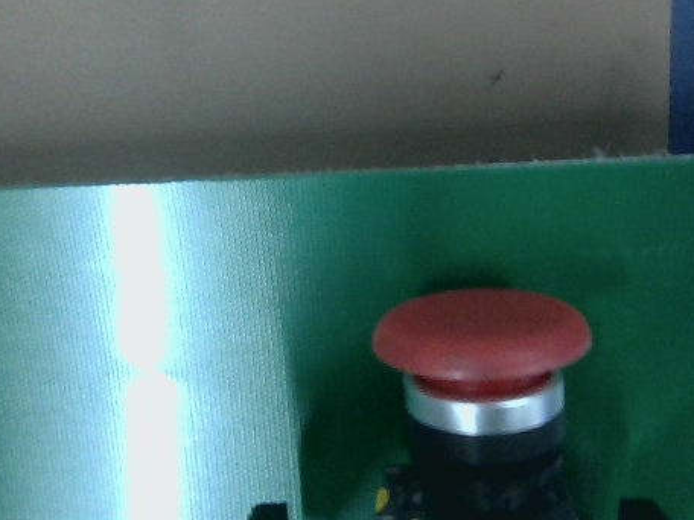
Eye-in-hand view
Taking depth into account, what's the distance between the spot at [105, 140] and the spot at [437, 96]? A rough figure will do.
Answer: 0.10 m
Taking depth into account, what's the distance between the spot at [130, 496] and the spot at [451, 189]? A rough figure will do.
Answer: 0.10 m
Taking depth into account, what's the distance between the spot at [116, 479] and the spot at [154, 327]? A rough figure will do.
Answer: 0.04 m
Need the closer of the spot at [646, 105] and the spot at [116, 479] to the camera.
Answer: the spot at [116, 479]
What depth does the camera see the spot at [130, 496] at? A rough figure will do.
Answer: 0.17 m
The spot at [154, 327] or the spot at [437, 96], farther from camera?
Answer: the spot at [437, 96]
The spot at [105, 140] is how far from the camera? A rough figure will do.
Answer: 0.23 m
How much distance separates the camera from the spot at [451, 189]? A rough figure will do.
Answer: 0.15 m
